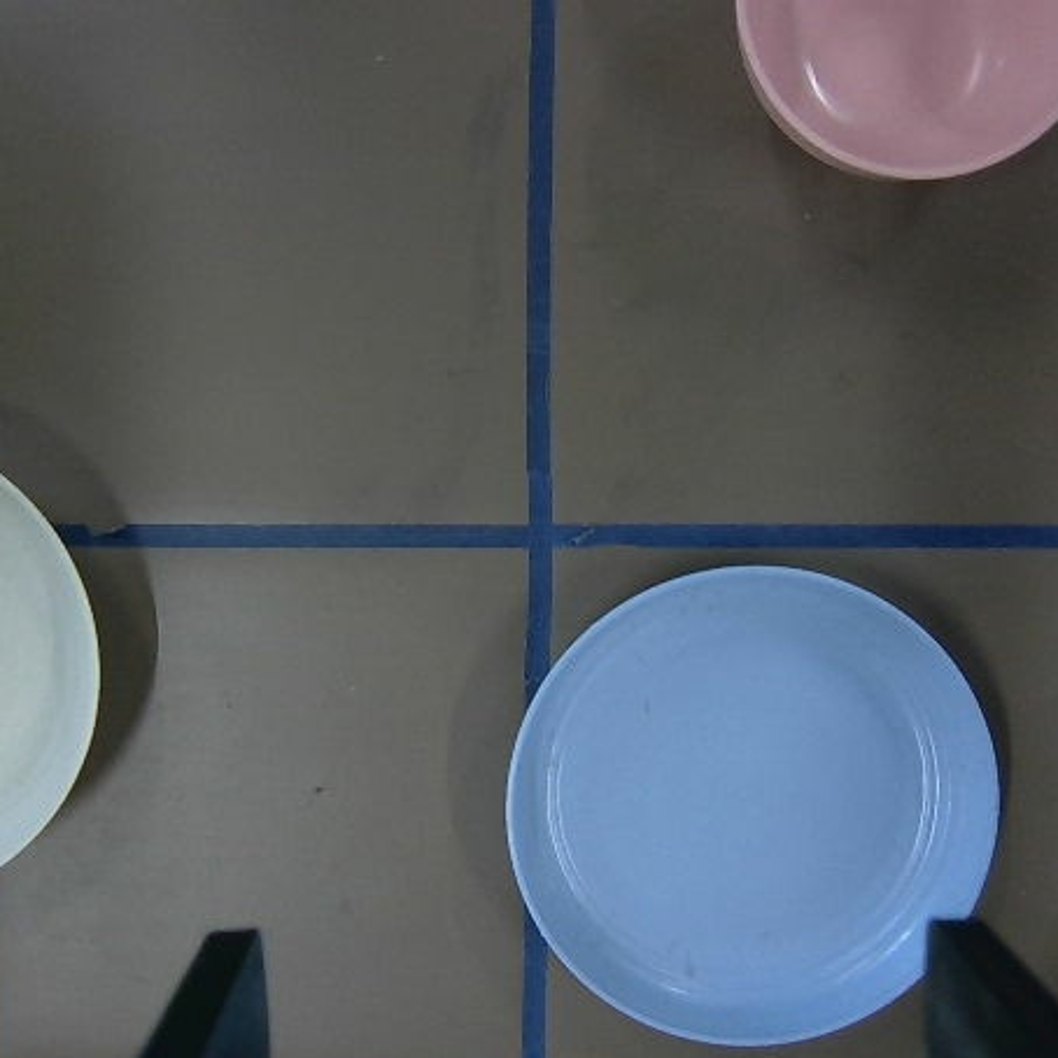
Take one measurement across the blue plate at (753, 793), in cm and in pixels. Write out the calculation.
Actual size ≈ 20.4 cm
Edges: (600, 996), (900, 613)
Apparent size = sqrt((900 - 600)^2 + (996 - 613)^2) = 487 px
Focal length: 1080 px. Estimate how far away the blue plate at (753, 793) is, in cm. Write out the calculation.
Depth = focal length * actual size / apparent size = 1080 * 20.4 / 487 = 45.2 cm
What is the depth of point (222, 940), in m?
0.14
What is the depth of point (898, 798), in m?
0.47
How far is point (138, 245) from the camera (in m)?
0.45
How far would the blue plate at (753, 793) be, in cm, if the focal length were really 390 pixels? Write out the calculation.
Depth = focal length * actual size / apparent size = 390 * 20.4 / 487 = 16.3 cm
